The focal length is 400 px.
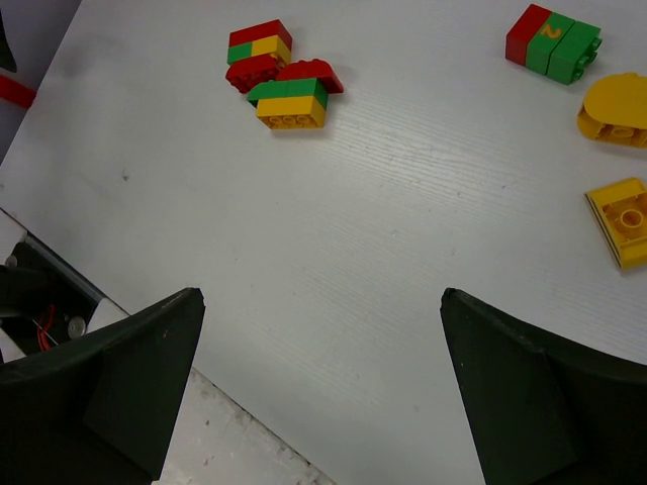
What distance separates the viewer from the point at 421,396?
322 mm

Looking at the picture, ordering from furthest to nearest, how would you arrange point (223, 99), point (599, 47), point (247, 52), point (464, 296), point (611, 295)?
point (223, 99) > point (247, 52) > point (599, 47) > point (611, 295) > point (464, 296)

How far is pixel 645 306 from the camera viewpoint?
0.274 m

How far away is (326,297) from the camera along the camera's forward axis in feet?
1.218

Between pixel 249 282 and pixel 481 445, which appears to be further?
pixel 249 282

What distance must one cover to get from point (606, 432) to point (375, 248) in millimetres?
300

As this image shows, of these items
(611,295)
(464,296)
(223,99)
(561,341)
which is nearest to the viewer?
(561,341)

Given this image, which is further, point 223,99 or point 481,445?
point 223,99

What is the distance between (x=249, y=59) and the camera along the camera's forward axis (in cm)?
42.5

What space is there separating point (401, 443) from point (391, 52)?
1.177 ft

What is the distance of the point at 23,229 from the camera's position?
1.898 ft

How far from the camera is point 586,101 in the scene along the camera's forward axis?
286 mm

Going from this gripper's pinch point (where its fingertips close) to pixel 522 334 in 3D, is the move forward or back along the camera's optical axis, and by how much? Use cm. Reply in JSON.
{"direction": "back", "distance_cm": 5.5}

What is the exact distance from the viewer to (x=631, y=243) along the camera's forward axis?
0.882 feet

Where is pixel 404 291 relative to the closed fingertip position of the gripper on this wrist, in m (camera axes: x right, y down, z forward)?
(0.073, 0.023, 0.194)

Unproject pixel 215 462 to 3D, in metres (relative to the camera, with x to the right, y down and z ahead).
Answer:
(-0.101, 0.215, 0.383)

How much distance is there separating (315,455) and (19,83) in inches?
28.65

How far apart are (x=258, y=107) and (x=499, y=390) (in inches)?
14.58

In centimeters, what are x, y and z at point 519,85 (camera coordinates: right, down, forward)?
(17.0, -13.3, 33.8)

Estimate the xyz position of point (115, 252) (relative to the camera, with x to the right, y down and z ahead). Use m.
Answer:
(-0.255, 0.014, 0.494)

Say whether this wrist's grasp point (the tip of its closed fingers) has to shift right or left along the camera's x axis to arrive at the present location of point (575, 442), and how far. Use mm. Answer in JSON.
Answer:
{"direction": "right", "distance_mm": 45}

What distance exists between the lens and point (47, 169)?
1.924ft

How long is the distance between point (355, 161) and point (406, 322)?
15.9cm

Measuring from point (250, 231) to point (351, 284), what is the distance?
0.412 ft

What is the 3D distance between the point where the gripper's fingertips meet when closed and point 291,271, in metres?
0.243

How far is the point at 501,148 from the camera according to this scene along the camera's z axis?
1.094 ft
